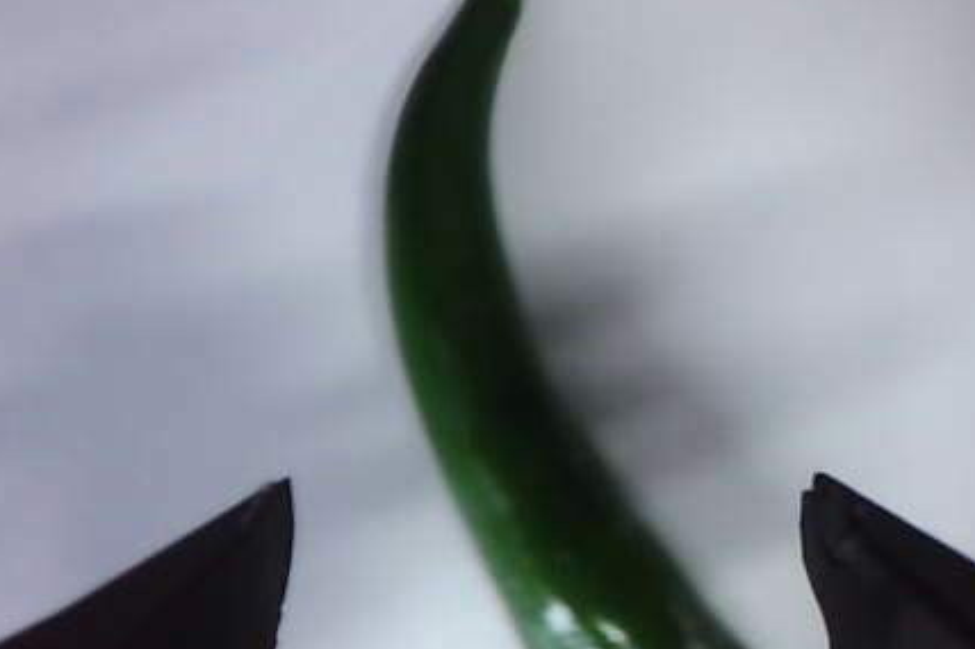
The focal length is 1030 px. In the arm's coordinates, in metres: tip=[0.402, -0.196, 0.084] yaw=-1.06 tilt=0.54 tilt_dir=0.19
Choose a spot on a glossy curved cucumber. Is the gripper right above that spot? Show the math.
Glossy curved cucumber: at (534, 463)
Where the gripper would land: (514, 503)
Offset right in the image ≈ 0.003 m
Offset up in the image ≈ 0.007 m
Image right, in the arm's axes = (cos(yaw), sin(yaw)) = (cos(-1.06), sin(-1.06)) = (0.489, -0.872)
Image up, in the arm's axes = (-sin(yaw), cos(yaw)) = (0.872, 0.489)
Move = offset right × image right + offset up × image up = 0.003 × (0.489, -0.872) + 0.007 × (0.872, 0.489) = (0.008, 0.001) m
New position = tip + move = (0.402, -0.196) + (0.008, 0.001) = (0.410, -0.195) m
Length of the move = √(0.008² + 0.001²) = 0.008 m
Lined up (within 0.02 m)? 0.008 < 0.02, so yes
